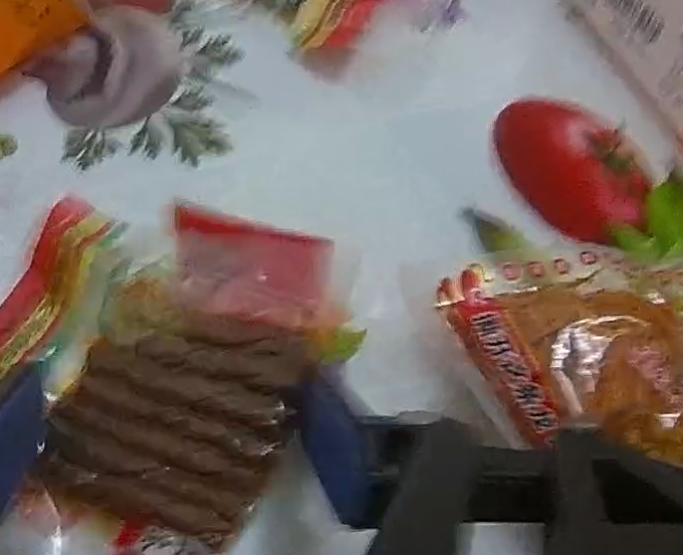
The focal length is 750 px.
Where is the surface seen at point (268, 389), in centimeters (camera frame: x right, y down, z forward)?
(-1.5, 2.3, 15.4)

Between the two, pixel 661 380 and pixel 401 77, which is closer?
pixel 661 380

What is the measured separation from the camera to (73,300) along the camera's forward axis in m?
0.178

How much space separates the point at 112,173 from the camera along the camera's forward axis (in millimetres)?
207

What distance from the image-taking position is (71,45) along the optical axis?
0.230 metres

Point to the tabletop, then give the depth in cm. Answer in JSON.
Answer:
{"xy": [376, 161], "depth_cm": 23.5}

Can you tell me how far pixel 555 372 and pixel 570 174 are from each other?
0.335ft

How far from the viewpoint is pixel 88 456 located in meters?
0.145

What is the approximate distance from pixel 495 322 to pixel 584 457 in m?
0.090

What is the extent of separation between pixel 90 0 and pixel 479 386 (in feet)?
0.601

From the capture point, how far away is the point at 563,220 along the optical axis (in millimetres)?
242

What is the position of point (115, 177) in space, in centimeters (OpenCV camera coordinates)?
(-6.4, -2.8, 20.7)

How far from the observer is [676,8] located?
0.262 m

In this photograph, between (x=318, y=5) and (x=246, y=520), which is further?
(x=318, y=5)

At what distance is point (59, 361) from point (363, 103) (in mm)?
136

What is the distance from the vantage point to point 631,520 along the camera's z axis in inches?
3.38

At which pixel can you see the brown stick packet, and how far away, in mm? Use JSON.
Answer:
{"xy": [175, 422], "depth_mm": 149}

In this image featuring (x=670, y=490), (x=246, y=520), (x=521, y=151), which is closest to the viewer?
(x=670, y=490)

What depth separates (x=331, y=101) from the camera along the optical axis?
0.245m
